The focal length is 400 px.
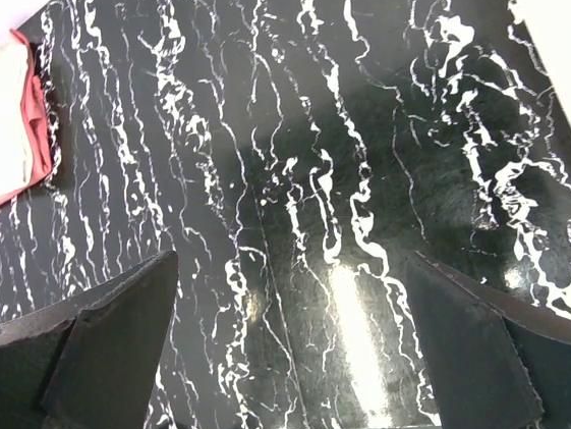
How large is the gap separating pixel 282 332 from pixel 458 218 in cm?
22.4

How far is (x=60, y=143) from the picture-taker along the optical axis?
0.642m

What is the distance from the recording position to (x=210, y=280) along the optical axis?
49.6cm

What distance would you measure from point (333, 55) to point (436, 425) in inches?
15.11

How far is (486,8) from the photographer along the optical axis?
0.354 m

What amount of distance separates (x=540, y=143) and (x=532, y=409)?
1.079ft

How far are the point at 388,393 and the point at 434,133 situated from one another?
257mm

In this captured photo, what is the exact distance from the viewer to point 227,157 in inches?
19.12

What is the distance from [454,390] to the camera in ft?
0.345

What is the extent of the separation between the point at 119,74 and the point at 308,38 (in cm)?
30.2

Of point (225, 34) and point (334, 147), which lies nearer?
point (334, 147)

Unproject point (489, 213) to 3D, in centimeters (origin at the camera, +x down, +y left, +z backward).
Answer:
(-0.1, -18.2, -35.1)

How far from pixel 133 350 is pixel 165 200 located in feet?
1.449

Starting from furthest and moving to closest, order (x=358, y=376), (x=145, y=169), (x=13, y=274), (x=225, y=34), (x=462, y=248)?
(x=13, y=274), (x=145, y=169), (x=225, y=34), (x=358, y=376), (x=462, y=248)

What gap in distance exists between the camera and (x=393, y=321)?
0.390 metres

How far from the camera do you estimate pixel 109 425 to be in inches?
3.80

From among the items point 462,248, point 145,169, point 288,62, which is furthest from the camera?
point 145,169

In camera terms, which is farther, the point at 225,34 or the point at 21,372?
the point at 225,34

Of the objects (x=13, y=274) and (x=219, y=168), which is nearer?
(x=219, y=168)

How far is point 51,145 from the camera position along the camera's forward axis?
0.651 meters

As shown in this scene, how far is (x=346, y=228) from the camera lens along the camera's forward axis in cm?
41.4

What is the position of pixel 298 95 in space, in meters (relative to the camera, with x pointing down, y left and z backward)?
(-0.133, -0.015, -0.442)

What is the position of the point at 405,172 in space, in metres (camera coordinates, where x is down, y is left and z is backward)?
(-0.041, -0.117, -0.386)
